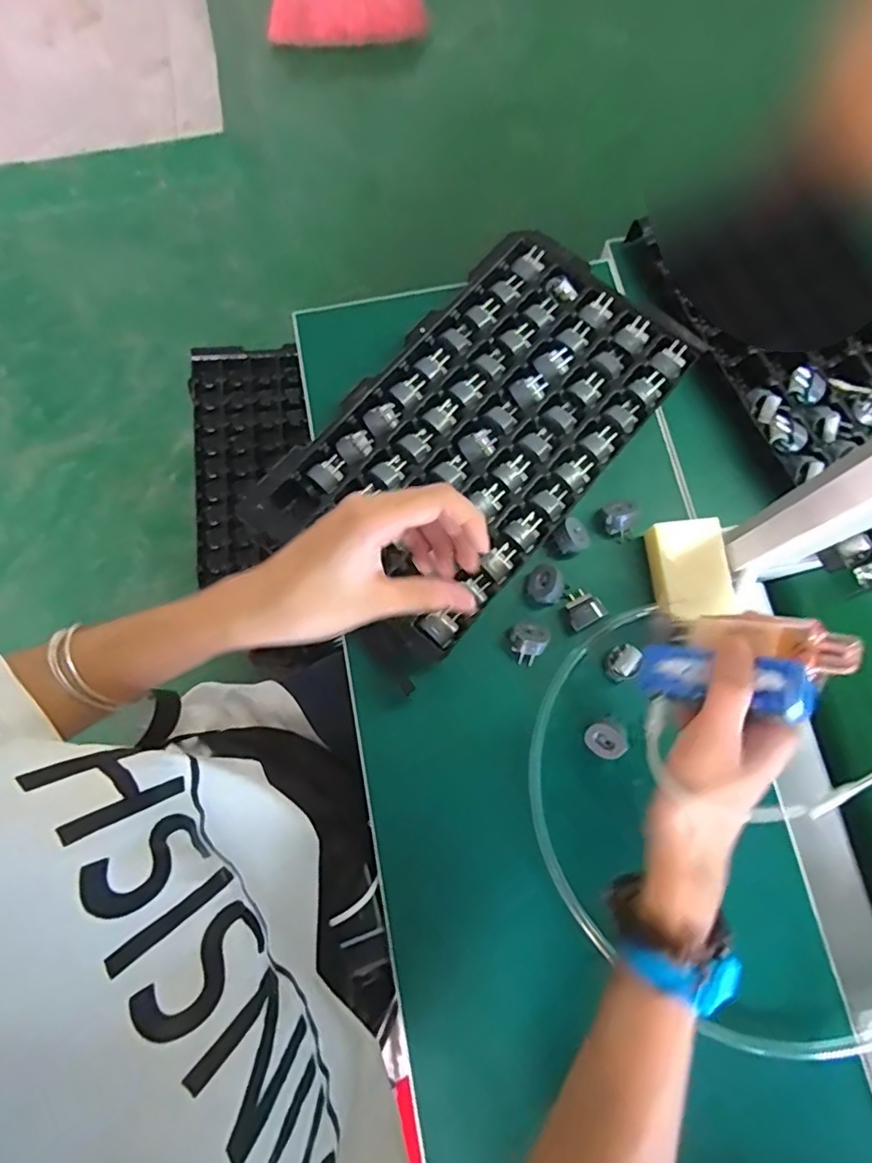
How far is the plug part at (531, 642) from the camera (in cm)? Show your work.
Edges: (506, 638), (550, 638)
Actual size: about 3.4 cm
Size in pixels = 550 - 506 = 44 px
Focal length: about 570 px
Distance = focal length * actual size / size in pixels = 570 * 3.4 / 44 = 44.0 cm
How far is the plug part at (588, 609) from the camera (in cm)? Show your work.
Edges: (566, 624), (601, 602)
Actual size: about 3.2 cm
Size in pixels = sqrt((601 - 566)^2 + (624 - 602)^2) = 41 px
Distance = focal length * actual size / size in pixels = 570 * 3.2 / 41 = 44.5 cm
